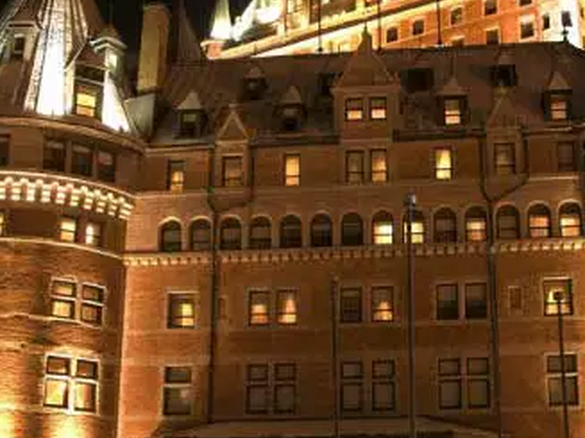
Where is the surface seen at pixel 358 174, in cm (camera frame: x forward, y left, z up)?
(5876, -343, 230)

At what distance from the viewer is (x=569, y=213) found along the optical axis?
56288 mm

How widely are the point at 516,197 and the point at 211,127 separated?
1723cm

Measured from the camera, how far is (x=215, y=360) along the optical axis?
186ft

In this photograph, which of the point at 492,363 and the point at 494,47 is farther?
the point at 494,47

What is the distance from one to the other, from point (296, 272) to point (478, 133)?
11820 mm

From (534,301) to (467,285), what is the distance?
335 centimetres

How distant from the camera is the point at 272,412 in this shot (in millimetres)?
55714

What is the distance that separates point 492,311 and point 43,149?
23695 mm

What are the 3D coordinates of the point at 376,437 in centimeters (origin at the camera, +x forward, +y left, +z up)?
(5060, -375, -972)

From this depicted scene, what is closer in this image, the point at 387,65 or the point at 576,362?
the point at 576,362

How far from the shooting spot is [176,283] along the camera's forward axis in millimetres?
58600

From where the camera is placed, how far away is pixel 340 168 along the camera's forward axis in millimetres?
58868

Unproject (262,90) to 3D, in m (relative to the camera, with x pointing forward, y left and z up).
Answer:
(65.38, 1.69, 7.32)

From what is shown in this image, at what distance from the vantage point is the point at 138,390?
57172 millimetres

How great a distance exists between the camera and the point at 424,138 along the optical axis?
58847 millimetres

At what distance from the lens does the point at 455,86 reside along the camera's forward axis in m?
60.3

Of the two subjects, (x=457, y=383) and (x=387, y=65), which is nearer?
(x=457, y=383)

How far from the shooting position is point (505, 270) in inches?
2193

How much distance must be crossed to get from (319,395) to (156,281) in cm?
1039

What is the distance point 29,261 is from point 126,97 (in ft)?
42.9
